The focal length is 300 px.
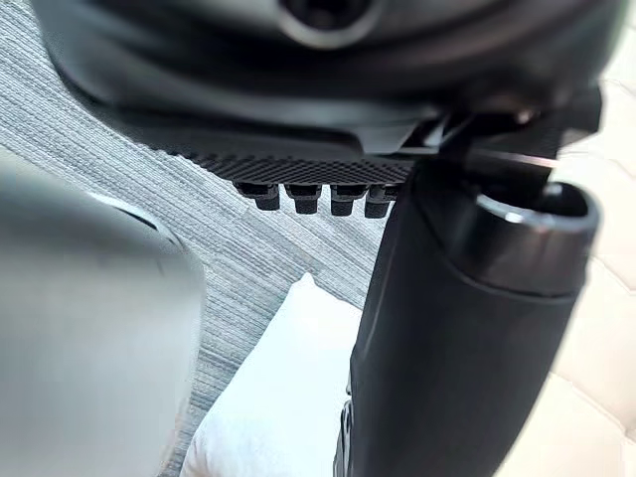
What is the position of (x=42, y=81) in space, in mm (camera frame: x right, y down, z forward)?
(-482, -289, 485)

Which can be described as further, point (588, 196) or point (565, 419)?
point (565, 419)

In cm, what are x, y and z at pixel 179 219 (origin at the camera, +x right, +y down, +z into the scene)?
(-28.0, -6.6, 55.1)

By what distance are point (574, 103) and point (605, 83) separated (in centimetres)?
78.3

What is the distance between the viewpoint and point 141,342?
0.131m

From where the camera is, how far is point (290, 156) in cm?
6.3

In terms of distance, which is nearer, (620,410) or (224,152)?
(224,152)

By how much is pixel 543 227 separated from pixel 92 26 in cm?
6.9

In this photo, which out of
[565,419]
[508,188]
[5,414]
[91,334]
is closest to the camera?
[508,188]

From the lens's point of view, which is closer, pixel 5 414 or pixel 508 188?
pixel 508 188

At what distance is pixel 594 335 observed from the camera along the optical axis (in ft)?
1.380

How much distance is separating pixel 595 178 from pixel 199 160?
2.143 feet

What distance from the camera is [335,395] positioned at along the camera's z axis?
412mm

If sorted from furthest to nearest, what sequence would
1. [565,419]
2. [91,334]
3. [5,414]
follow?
[565,419]
[91,334]
[5,414]

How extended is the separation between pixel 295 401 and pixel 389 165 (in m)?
0.447

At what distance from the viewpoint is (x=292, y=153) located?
0.060 m

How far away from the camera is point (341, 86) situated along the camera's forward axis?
44mm

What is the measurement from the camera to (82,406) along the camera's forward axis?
9.6 cm

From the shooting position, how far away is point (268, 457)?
41.4 cm

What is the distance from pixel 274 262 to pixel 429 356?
1.910 ft

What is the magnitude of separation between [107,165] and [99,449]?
1.832 ft

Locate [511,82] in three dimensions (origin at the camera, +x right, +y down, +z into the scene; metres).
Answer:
(0.027, -0.025, 0.044)

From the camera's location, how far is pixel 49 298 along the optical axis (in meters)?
0.085
